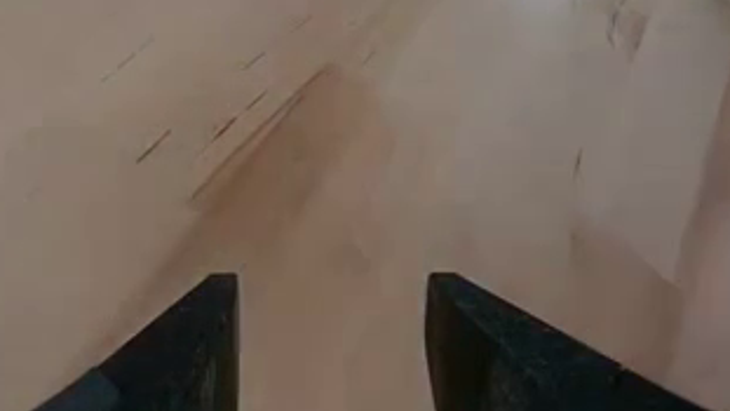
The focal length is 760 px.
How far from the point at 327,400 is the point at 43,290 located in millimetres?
72

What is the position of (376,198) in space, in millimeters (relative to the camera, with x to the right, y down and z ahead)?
(3, -2, 223)

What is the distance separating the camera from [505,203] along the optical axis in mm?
248

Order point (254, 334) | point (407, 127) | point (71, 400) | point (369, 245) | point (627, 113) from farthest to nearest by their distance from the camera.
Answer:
point (627, 113)
point (407, 127)
point (369, 245)
point (254, 334)
point (71, 400)

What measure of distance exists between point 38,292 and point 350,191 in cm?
9.2

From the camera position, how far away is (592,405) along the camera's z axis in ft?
0.233

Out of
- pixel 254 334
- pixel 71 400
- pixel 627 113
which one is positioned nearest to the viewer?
pixel 71 400

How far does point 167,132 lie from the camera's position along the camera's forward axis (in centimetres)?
19.8

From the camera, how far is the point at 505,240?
24.0cm

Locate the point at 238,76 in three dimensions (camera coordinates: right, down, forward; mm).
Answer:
(-37, -38, 219)

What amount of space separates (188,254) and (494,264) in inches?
3.73

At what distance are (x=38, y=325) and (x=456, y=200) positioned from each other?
0.129 metres

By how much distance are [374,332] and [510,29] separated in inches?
5.71

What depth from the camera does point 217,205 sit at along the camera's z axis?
0.195 metres

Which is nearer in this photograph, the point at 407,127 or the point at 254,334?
the point at 254,334

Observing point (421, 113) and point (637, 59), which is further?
point (637, 59)

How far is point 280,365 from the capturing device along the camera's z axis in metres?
0.184

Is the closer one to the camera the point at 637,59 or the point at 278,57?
the point at 278,57

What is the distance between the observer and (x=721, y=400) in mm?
252

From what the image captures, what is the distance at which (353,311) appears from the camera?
20.2cm

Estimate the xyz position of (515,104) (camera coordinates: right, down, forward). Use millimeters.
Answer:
(51, -35, 273)

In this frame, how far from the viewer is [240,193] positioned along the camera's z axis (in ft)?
0.660

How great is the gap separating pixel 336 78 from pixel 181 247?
0.081 metres
